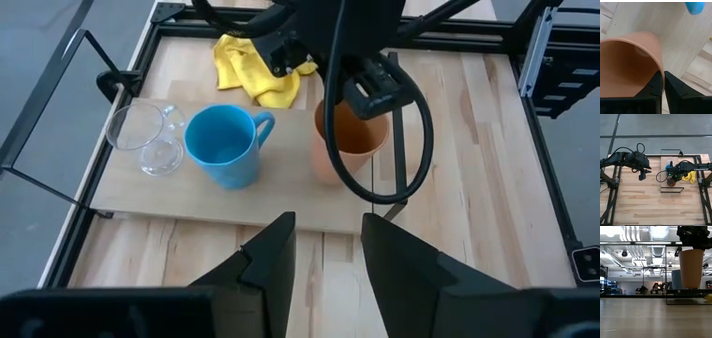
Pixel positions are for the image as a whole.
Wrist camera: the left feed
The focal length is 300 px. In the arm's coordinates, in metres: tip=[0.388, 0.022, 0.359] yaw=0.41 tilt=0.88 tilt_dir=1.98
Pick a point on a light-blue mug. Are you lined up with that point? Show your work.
Light-blue mug: pixel (225, 146)
Going straight down, the gripper lands at: (310, 317)
Gap right in the image ≈ -0.126 m
Gap up in the image ≈ 0.226 m
Image right, in the arm's axes = (cos(yaw), sin(yaw)) = (cos(0.41), sin(0.41)) = (0.917, 0.399)
Image up, in the arm's axes = (-sin(yaw), cos(yaw)) = (-0.399, 0.917)
Move = gap right × image right + gap up × image up = -0.126 × (0.917, 0.399) + 0.226 × (-0.399, 0.917) = (-0.206, 0.157) m
New position = tip + move = (0.388, 0.022) + (-0.206, 0.157) = (0.182, 0.179) m
Length of the move = √((-0.206)² + 0.157²) = 0.259 m
Lined up (within 0.02 m)? 0.259 ≥ 0.02, so no
